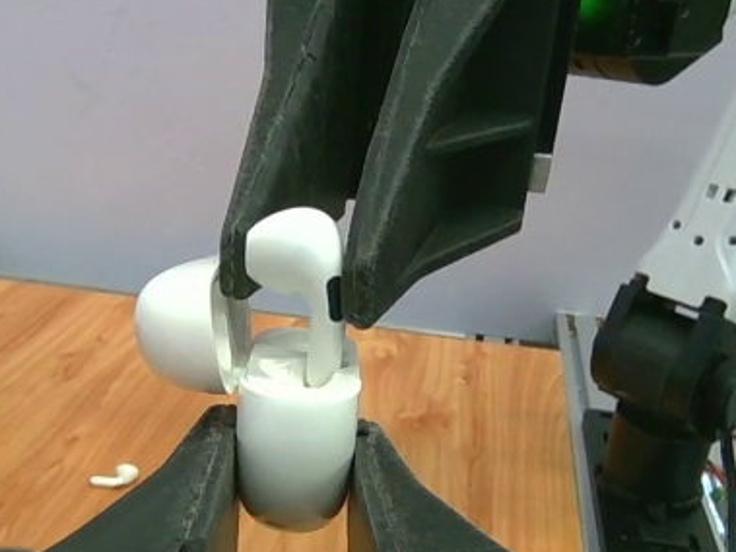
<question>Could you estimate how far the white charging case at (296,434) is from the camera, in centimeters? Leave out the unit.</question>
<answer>11.5</answer>
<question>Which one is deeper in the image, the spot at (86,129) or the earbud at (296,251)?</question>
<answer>spot at (86,129)</answer>
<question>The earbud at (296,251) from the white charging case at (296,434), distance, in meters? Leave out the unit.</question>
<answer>0.029</answer>
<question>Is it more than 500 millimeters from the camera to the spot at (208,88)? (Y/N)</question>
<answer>Y</answer>
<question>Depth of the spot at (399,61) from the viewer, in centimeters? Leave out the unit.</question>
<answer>14.1</answer>
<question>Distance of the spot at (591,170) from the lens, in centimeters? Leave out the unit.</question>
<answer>77.7</answer>
